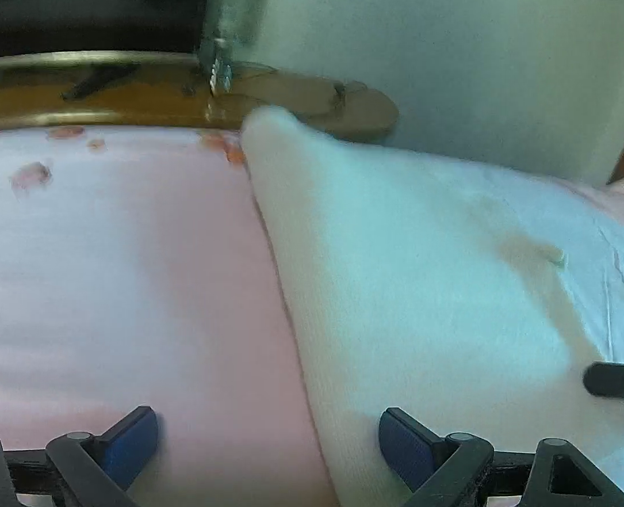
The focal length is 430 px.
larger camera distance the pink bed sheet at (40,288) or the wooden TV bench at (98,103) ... the wooden TV bench
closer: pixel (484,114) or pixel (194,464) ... pixel (194,464)
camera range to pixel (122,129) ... 33.2 centimeters
